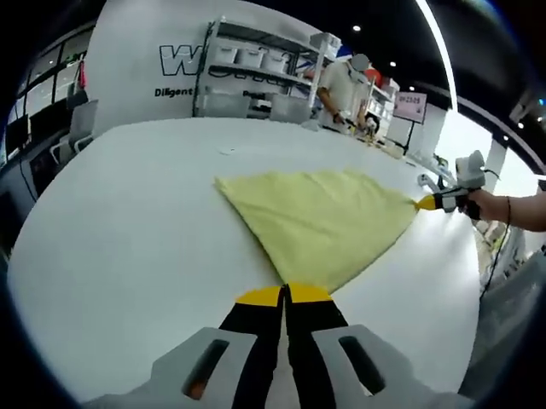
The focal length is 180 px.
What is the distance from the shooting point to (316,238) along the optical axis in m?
0.191

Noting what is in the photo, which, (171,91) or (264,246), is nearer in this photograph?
(264,246)

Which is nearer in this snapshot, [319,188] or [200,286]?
[200,286]

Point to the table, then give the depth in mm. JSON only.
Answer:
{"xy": [128, 221], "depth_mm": 155}

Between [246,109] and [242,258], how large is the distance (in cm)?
189.6

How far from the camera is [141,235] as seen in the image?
147 millimetres

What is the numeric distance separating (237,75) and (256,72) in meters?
0.536

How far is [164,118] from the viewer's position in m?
1.883

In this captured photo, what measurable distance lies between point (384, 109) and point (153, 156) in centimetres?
477.3

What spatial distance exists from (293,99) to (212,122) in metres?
1.787

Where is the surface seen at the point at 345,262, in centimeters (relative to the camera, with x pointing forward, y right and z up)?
(17.0, 7.0, -5.9)

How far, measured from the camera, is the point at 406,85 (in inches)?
131.49

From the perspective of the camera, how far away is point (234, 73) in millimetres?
2060

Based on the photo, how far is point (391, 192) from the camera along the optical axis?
362 millimetres

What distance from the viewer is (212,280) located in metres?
0.132

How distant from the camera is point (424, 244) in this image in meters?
0.230

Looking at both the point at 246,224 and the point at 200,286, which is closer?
the point at 200,286

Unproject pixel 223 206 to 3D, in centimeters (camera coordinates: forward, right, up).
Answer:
(21.8, -6.8, -0.3)
